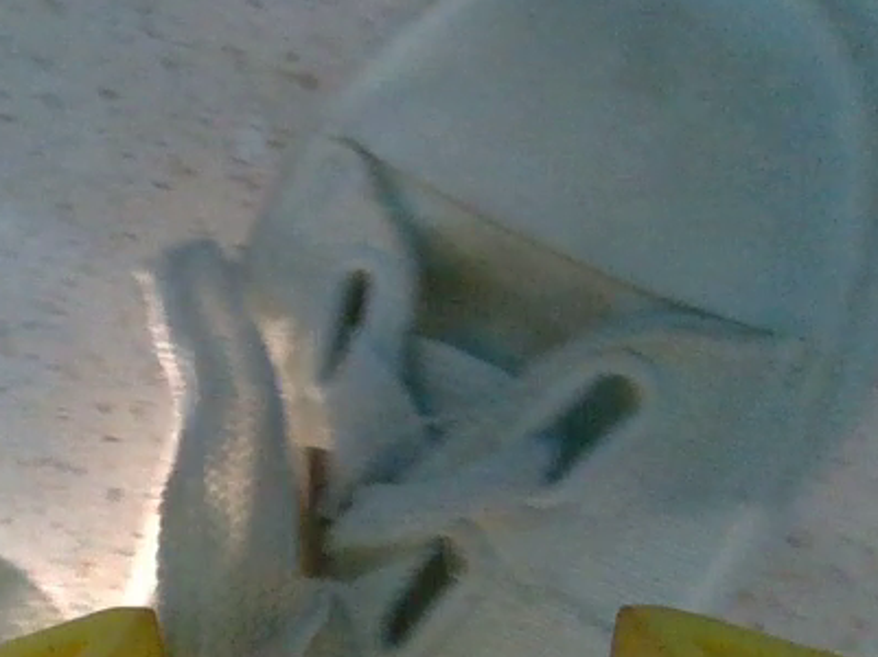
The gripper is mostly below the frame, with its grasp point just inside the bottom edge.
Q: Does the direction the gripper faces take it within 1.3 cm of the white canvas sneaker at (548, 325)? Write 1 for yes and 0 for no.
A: 0
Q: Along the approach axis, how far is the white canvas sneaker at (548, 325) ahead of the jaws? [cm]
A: Roughly 3.2 cm
